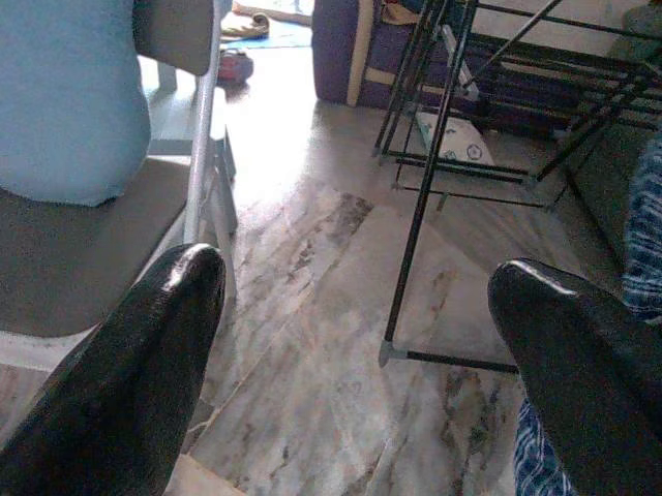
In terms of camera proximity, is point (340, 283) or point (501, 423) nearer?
point (501, 423)

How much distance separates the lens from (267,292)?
3.177ft

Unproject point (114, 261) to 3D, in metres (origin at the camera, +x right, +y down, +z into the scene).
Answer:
(-0.260, 0.017, 0.494)

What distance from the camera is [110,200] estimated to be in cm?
56.9

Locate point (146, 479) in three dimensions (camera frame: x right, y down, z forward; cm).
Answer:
(-3.0, 3.8, 6.8)

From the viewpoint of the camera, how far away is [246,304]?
940 mm

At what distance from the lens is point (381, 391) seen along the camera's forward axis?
0.838 metres

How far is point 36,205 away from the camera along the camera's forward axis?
0.543 metres

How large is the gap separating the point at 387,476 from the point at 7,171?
73.3 centimetres

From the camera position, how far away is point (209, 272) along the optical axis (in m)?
0.089

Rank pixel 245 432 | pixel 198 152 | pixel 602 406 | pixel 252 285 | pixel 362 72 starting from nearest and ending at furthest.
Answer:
1. pixel 602 406
2. pixel 198 152
3. pixel 245 432
4. pixel 252 285
5. pixel 362 72

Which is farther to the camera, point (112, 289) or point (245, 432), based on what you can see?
point (245, 432)

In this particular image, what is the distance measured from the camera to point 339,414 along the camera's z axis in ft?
2.602

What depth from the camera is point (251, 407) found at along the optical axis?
781mm

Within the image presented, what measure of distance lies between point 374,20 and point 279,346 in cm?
114.9

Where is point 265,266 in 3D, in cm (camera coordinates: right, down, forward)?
(-16.8, 4.5, 102.5)

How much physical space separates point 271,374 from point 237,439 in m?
0.136

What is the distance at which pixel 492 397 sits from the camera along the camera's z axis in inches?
33.96

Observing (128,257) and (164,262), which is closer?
(164,262)

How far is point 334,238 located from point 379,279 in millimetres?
172

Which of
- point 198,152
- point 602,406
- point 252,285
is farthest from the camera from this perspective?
point 252,285

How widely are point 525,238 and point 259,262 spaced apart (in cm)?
77.3

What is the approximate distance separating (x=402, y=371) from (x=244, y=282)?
40.8cm
